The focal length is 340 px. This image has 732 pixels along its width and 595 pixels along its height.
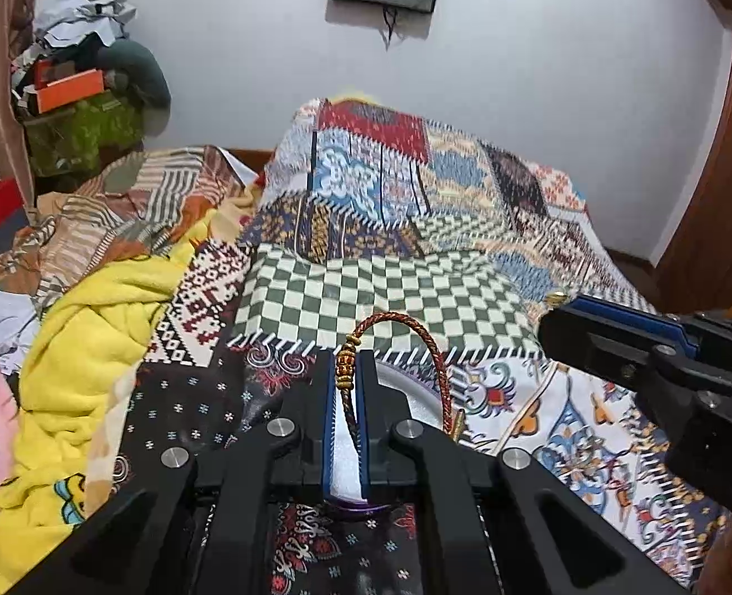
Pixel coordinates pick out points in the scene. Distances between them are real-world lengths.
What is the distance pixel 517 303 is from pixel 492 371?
0.295 feet

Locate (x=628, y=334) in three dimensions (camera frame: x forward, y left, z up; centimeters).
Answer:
(8.2, -8.0, -1.3)

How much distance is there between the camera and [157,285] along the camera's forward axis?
0.318 meters

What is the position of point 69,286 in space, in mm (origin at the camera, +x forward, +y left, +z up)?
(414, 492, 9)

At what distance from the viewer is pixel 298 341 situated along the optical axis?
0.820 feet

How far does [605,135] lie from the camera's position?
1274 millimetres

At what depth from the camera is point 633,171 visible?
54.69 inches

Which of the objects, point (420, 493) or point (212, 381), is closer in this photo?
point (420, 493)

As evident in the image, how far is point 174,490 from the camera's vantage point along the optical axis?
54 mm

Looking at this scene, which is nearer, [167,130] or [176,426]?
[176,426]

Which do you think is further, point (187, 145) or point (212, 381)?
point (187, 145)

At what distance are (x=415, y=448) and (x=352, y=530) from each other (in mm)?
133

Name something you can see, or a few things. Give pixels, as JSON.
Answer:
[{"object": "braided bracelet", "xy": [402, 339]}]

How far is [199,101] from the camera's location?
120.5 centimetres

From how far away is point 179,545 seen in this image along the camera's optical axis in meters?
0.046

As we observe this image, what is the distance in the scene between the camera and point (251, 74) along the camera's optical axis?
1.149m

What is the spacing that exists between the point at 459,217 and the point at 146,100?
1.427m

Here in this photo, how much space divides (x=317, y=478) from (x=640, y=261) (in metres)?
2.565
